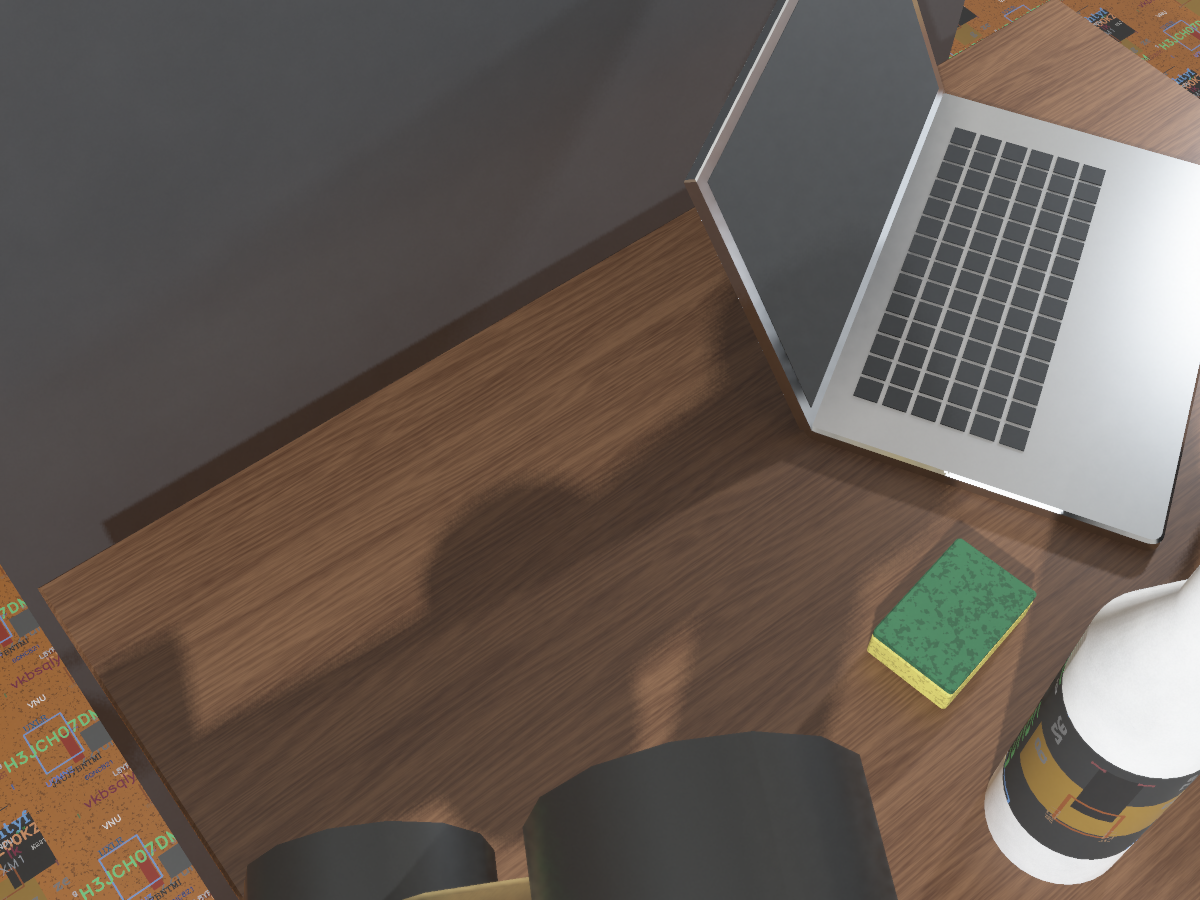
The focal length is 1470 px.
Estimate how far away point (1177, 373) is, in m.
0.955
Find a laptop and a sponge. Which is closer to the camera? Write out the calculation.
Laptop: pixel (957, 272), depth ≈ 100.0 cm
Sponge: pixel (950, 622), depth ≈ 83.4 cm
Depths: 83.4 < 100.0
Closer: sponge
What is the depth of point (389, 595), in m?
0.865
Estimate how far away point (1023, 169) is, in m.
1.056
